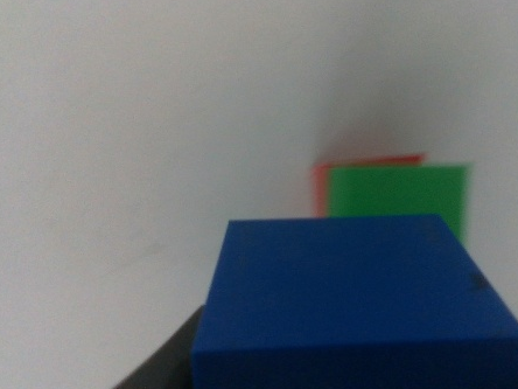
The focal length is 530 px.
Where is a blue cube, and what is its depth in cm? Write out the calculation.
Position in the image: (357, 310)
Opposite edges: (203, 314), (511, 314)
Apparent span = 511 - 203 = 308 px
Real span ≈ 6.1 cm
Distance from the camera = focal length × real span / apparent span = 530 × 6.1 / 308 = 10.5 cm
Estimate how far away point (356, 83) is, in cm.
28.2
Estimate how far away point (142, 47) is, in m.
0.27
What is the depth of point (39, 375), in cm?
28.5
